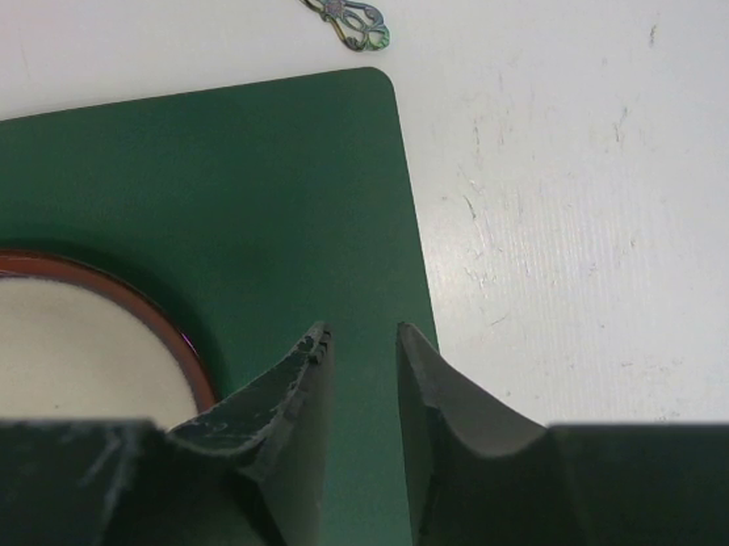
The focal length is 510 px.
> Which is closest to the camera between pixel (x=151, y=345) and pixel (x=715, y=202)? Format: JSON
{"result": "pixel (x=151, y=345)"}
> Please give distance of pixel (x=359, y=167) from pixel (x=113, y=67). Give it in inches. Format: JSON
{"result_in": 5.3}
> Range to pixel (x=113, y=67), in inches? Format: JSON
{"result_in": 10.3}
> For this image, determine the depth of pixel (x=375, y=176). Give it in inches. Format: JSON
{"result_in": 11.1}
> Along the viewing direction, how far away is pixel (x=695, y=127), in inches? Format: JSON
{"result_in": 12.2}
> Along the viewing direction, how far away is pixel (x=444, y=40), in inches? Format: JSON
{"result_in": 11.1}
